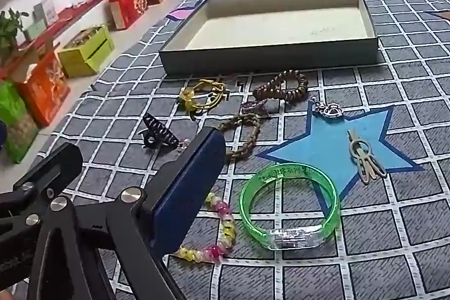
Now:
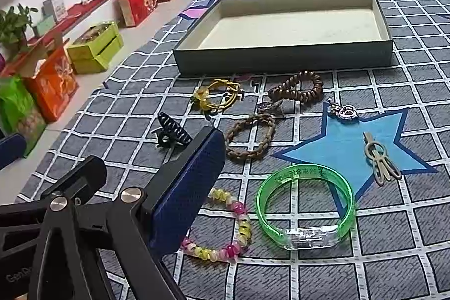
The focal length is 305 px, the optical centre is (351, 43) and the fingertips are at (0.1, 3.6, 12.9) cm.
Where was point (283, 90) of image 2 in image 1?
[268, 89]
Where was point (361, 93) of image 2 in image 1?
[346, 92]
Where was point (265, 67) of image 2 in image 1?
[251, 67]
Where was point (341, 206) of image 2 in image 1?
[326, 205]
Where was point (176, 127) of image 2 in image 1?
[162, 127]
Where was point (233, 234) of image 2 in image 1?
[218, 234]
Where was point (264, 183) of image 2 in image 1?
[248, 183]
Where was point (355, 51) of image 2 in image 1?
[340, 49]
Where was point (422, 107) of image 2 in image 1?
[408, 104]
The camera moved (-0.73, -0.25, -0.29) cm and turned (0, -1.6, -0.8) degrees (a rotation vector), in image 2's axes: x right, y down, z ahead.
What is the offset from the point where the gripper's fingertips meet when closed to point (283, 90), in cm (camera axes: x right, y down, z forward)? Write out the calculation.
Match in image 1: (268, 89)
Lens distortion: small
Without the rotation = (268, 89) rotated by (0, 1.6, 0.8) degrees = (276, 88)
Disparity in x = 276 - 283 = -7 px, too small to triangulate
Depth ≈ 30.6 cm
Right of the camera ≈ -7.0 cm
Down from the camera ≈ 4.8 cm
From the fingertips = (right, down, depth) - fingertips = (-7.0, 4.8, 30.6) - (0.1, 3.6, 12.9) = (-7.1, 1.2, 17.7) cm
Between the fingers? no
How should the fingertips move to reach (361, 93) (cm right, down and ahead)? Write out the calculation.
Match in image 1: (346, 92)
Lens distortion: small
Without the rotation = (346, 92) rotated by (0, 1.6, 0.8) degrees = (354, 92)
Disparity in x = 354 - 361 = -7 px, too small to triangulate
Depth ≈ 33.0 cm
Right of the camera = (x - centre x) · depth / focal length = (361 - 351) · 33.0 / 305 = 1.1 cm
Down from the camera = (y - centre y) · depth / focal length = (93 - 43) · 33.0 / 305 = 5.4 cm
From the fingertips = (right, down, depth) - fingertips = (1.1, 5.4, 33.0) - (0.1, 3.6, 12.9) = (1.0, 1.8, 20.1) cm
Between the fingers? no
